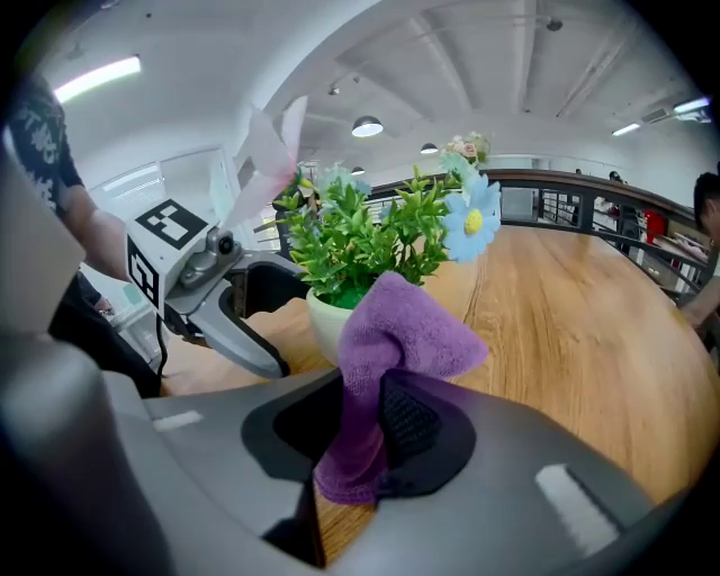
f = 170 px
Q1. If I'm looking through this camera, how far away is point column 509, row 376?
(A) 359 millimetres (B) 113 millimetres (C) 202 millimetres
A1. B

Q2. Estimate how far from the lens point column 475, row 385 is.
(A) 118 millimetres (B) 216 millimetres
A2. A

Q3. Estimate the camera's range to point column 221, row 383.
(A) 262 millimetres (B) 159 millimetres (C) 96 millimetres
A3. B

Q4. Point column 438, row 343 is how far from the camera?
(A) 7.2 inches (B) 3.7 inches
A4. B

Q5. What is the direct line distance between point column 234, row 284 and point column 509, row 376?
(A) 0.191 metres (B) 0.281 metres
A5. B

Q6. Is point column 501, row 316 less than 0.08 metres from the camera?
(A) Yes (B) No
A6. B

